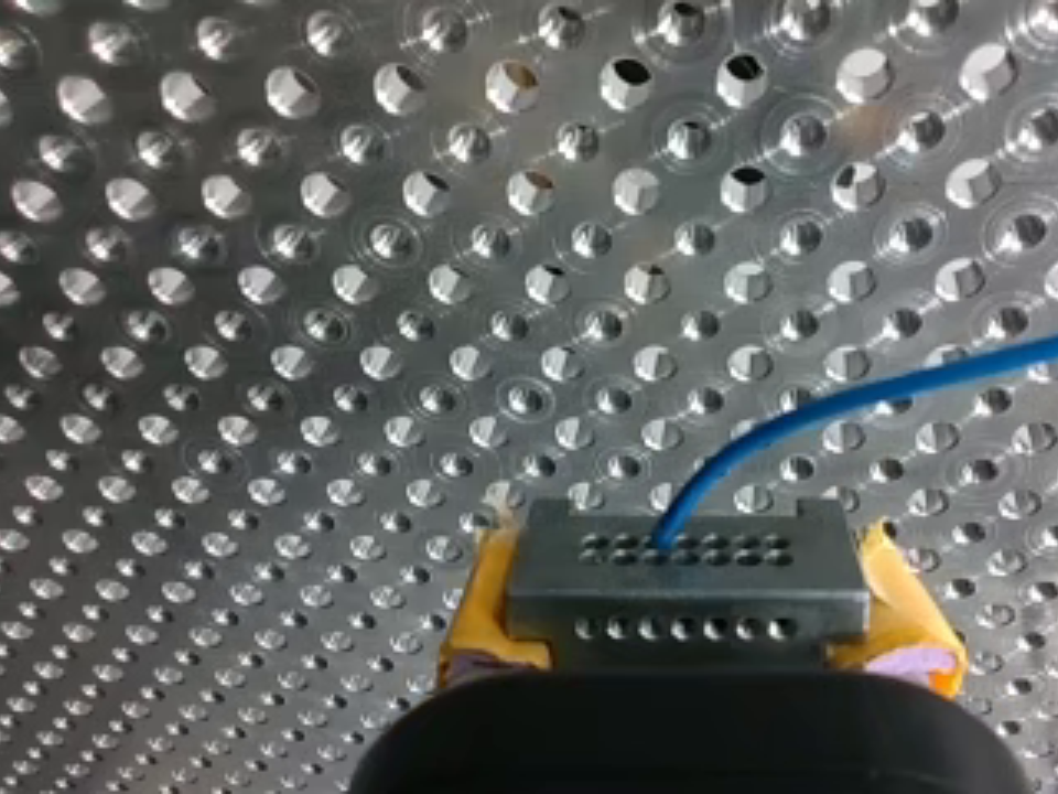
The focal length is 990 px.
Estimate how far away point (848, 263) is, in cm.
18.9
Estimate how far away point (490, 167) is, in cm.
18.2
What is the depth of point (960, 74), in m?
0.16
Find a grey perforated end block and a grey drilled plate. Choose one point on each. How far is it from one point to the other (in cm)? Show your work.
Grey perforated end block: pixel (738, 600), depth ~ 11.0 cm
Grey drilled plate: pixel (408, 266), depth ~ 19.8 cm
Difference in the image plane ~ 7.8 cm
Depth difference = 19.8 - 11.0 = 8.8 cm
Straight-line distance = sqrt(difference in the image plane**2 + depth difference**2) = sqrt(7.8**2 + 8.8**2) = 11.8 cm
